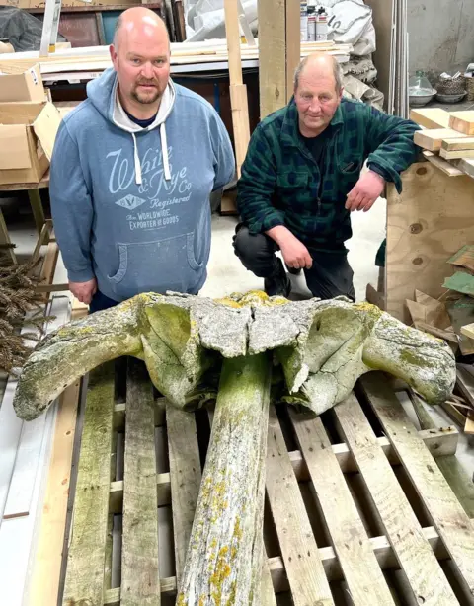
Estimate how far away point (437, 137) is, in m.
2.434
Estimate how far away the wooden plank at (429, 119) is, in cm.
276.2
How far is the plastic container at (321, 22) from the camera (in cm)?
557.0
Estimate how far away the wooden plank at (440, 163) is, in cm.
238.9
